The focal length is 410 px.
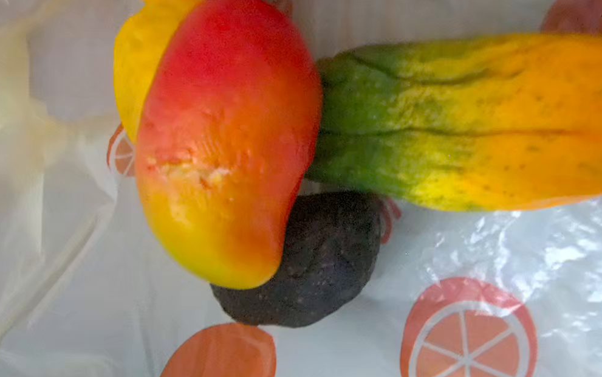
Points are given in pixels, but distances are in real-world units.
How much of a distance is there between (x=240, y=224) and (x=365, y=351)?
0.322ft

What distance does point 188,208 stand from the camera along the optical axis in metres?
0.118

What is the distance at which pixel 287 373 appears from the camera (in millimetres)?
184

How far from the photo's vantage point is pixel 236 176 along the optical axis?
116 millimetres

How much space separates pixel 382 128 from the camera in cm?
12.4

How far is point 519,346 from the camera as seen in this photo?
0.143 meters

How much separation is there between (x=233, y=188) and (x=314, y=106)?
3.3cm

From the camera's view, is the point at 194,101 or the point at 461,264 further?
the point at 461,264

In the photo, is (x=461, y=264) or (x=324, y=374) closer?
(x=461, y=264)

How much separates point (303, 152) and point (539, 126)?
65mm

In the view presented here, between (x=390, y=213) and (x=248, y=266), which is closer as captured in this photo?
(x=248, y=266)

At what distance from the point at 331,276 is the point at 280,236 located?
0.094 ft

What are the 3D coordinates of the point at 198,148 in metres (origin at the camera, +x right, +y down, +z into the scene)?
(-0.026, -0.010, 0.115)

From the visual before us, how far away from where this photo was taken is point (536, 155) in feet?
0.311

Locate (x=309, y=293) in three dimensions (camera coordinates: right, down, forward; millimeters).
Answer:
(4, 37, 154)

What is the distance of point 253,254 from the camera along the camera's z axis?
12.8cm

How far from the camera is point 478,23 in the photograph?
0.138m

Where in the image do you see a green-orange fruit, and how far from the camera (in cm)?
(487,121), 10.1 cm
